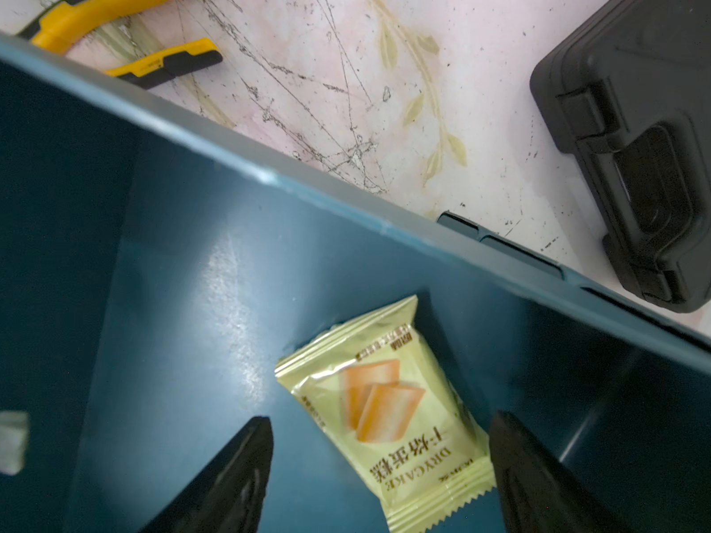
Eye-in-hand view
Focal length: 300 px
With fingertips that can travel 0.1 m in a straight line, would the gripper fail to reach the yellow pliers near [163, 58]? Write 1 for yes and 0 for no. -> 1
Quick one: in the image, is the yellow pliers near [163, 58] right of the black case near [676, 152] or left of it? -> Left.
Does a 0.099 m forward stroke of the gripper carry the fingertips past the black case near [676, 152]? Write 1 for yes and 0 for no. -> 0
